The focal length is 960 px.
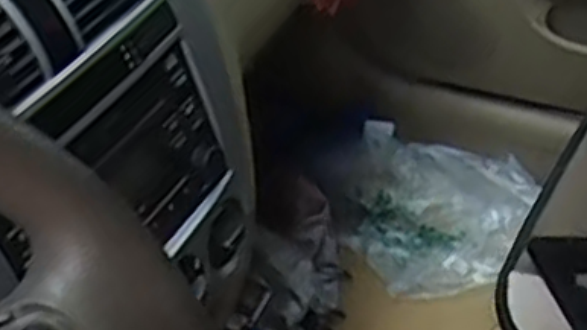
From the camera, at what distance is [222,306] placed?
702 mm

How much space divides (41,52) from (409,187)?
0.85m

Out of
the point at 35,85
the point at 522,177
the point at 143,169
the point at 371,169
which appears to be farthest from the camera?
the point at 371,169

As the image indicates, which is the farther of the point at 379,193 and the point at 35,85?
the point at 379,193

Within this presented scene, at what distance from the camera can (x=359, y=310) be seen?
1.22 meters

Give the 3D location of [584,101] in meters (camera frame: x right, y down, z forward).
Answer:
(0.366, -0.080, 1.182)

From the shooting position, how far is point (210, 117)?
2.221 ft

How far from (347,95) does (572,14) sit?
33.9 cm

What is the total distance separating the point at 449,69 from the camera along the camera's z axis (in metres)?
1.28

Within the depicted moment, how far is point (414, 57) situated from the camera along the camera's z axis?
129.5 cm

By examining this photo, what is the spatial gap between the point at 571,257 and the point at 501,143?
0.52 m

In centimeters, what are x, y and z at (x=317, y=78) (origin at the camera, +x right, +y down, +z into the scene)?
(3.3, -12.0, 132.6)

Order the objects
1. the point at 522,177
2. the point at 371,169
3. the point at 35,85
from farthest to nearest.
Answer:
the point at 371,169 → the point at 522,177 → the point at 35,85

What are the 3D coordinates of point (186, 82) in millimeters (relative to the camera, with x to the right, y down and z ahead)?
(-72, -56, 652)

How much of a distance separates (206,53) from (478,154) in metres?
0.69

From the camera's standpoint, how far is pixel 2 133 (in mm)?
296

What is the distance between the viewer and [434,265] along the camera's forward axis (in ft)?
4.04

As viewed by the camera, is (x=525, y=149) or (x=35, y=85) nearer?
(x=35, y=85)

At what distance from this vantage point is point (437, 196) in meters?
1.30

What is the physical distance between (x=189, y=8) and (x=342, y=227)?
691 mm

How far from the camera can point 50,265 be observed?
317 millimetres

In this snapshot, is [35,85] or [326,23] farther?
[326,23]

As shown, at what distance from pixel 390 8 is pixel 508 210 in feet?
1.03
